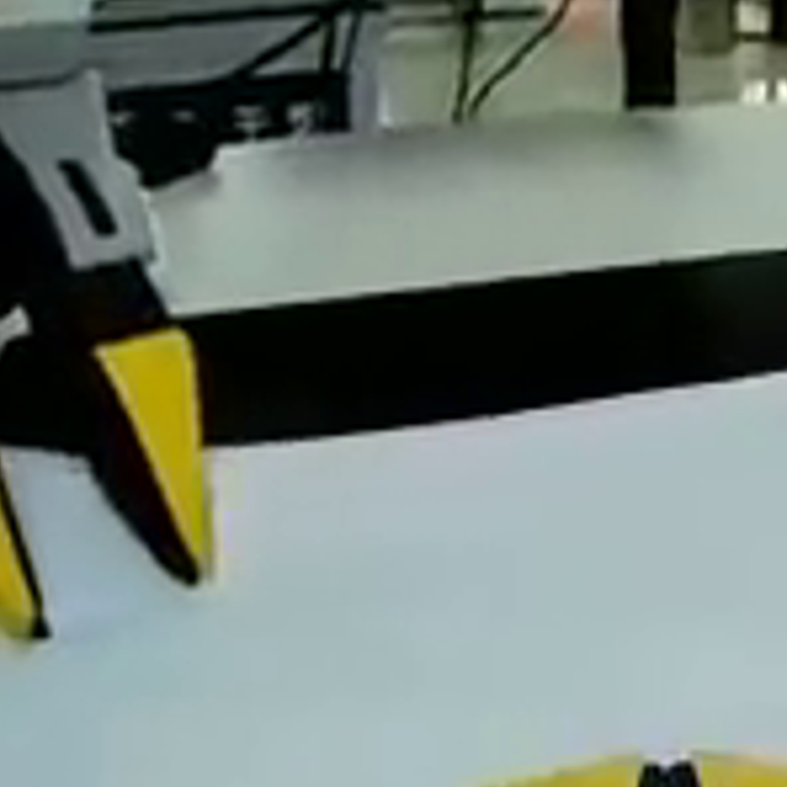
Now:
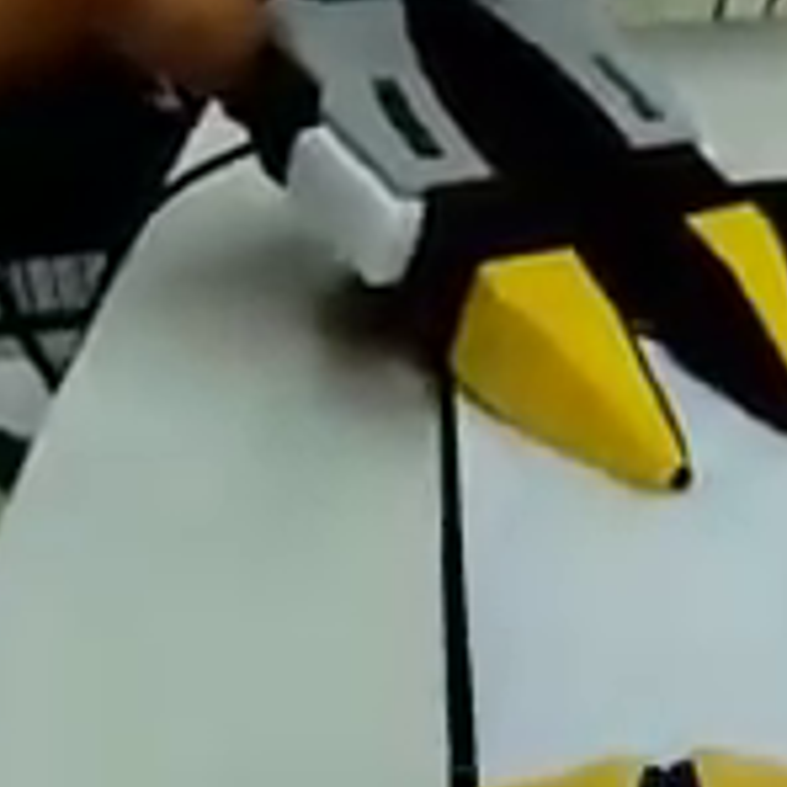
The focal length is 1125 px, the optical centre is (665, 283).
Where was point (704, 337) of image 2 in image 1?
[126, 476]
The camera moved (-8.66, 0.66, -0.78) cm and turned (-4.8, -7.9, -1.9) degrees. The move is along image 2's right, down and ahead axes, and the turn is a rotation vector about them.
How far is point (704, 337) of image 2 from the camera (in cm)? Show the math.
Same point in image 1: (126, 476)
Lens distortion: too large to triangulate
Depth ≈ 22.5 cm
